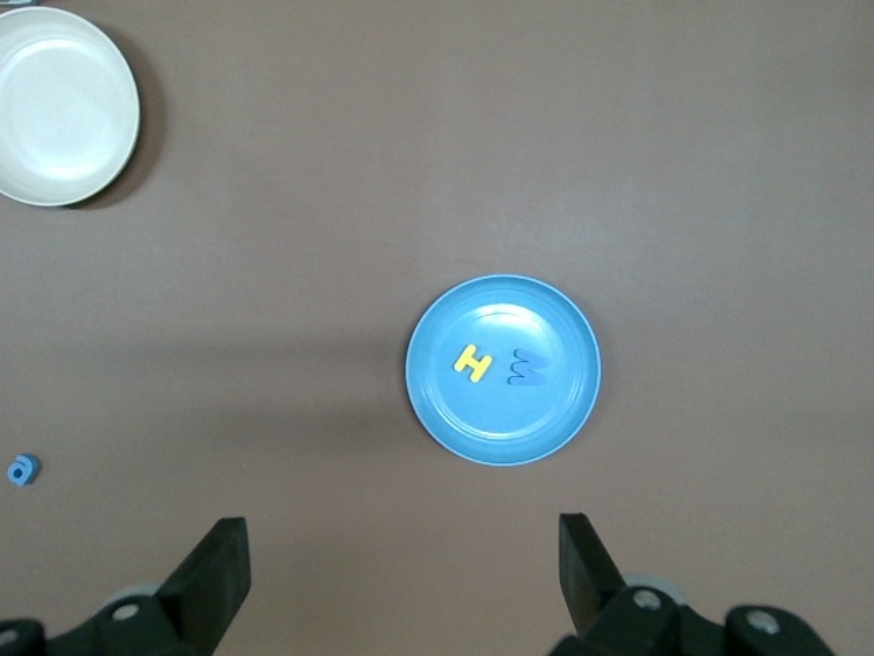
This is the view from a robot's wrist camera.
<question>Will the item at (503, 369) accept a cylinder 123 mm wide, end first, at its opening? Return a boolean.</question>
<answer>True</answer>
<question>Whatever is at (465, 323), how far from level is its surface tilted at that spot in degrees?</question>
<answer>Roughly 4°.</answer>
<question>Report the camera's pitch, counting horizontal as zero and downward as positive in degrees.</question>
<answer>Roughly 85°.</answer>
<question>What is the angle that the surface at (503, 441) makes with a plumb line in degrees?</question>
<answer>Roughly 70°.</answer>
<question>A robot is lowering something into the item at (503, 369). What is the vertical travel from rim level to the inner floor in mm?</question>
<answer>Roughly 16 mm.</answer>
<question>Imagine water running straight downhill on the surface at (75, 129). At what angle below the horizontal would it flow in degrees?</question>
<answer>Roughly 1°.</answer>
